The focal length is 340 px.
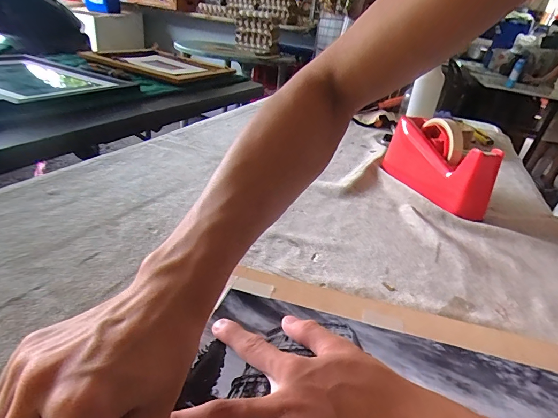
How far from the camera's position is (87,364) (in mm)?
148

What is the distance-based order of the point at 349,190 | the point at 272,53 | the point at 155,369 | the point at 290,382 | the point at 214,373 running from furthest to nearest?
the point at 272,53, the point at 349,190, the point at 214,373, the point at 290,382, the point at 155,369

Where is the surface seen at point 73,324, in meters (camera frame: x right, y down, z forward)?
(-0.109, 0.061, 0.178)

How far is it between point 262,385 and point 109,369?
119 mm

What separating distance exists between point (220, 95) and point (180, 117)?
234 millimetres

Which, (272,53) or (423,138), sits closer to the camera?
(423,138)

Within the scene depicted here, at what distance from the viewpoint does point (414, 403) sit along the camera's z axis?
18.5 centimetres

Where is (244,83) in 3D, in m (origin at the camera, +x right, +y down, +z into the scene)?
(-0.122, -0.452, 1.213)

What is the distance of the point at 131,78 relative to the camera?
95.5 centimetres

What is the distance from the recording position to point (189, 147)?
0.624 meters

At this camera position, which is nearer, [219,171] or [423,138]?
[219,171]

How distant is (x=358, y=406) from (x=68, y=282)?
26.6 centimetres

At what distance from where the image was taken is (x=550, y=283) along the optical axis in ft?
1.241

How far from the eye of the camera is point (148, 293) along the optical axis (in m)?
0.190

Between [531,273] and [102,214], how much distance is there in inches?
20.11

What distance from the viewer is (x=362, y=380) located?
0.202 metres

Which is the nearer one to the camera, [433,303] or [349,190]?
[433,303]

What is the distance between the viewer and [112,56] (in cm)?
109.0

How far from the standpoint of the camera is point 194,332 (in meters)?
0.188

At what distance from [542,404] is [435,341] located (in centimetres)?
7.8

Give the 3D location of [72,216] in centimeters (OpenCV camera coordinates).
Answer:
(-24.0, 0.9, 39.2)

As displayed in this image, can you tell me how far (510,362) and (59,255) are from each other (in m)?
0.418

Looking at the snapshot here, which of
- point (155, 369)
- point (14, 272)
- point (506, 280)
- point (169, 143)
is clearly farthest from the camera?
point (169, 143)
